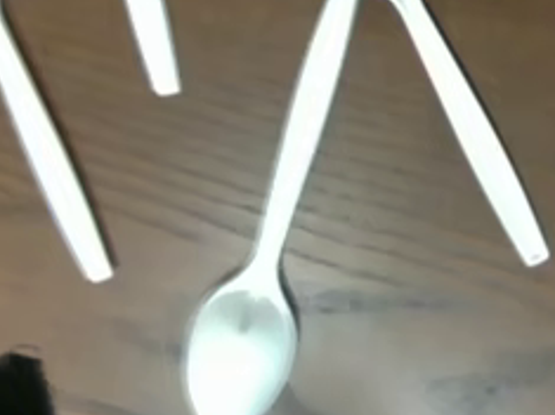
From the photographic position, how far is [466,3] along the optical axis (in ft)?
0.79

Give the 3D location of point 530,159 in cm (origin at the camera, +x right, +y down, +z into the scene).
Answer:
(8.5, -1.6, 25.1)

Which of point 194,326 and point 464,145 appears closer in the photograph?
point 464,145

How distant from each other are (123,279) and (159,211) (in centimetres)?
2.9

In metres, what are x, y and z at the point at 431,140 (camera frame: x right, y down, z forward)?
(0.052, -0.023, 0.254)

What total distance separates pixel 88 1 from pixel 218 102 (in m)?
0.06

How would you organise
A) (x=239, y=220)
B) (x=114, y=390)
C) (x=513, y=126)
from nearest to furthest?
(x=513, y=126), (x=239, y=220), (x=114, y=390)

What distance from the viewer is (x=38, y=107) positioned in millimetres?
269

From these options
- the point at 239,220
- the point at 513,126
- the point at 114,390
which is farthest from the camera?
the point at 114,390

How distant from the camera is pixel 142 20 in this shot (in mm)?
257

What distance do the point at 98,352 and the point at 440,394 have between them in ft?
0.41

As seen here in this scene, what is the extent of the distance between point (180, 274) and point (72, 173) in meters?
0.05

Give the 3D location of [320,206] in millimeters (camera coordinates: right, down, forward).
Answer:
(15, -1, 265)

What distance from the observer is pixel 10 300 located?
11.43 inches

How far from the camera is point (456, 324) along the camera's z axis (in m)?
0.27

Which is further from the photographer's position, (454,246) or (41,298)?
(41,298)

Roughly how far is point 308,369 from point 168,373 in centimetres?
5.0

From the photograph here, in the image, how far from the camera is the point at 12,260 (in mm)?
286

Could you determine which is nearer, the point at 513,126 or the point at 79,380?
the point at 513,126

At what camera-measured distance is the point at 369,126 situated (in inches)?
10.07

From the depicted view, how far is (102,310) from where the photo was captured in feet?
0.94

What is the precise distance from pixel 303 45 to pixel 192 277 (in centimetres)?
9.0

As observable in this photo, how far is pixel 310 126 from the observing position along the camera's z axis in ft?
0.85
